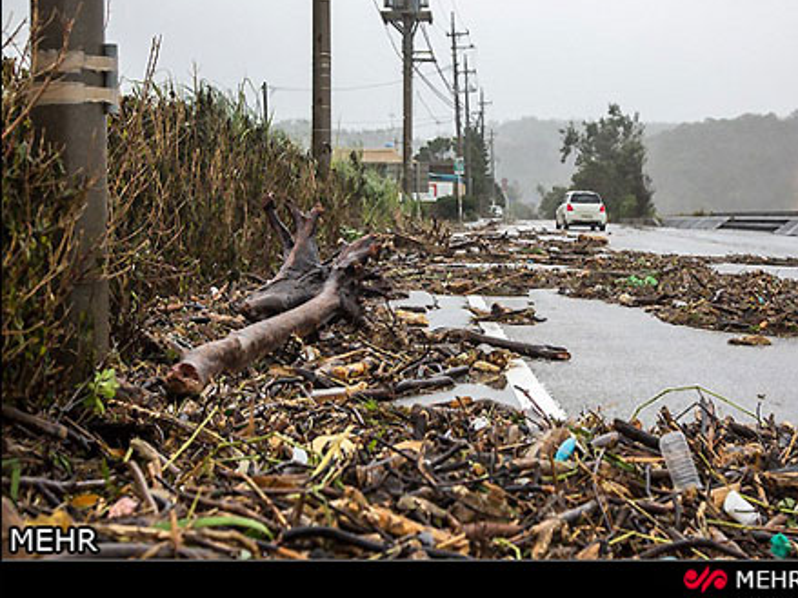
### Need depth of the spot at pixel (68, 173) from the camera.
3.44 metres

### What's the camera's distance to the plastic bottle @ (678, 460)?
3.52 metres

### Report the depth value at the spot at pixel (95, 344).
3.56 metres

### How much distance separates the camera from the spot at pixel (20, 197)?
3.26 metres

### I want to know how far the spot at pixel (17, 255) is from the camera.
3.14 metres

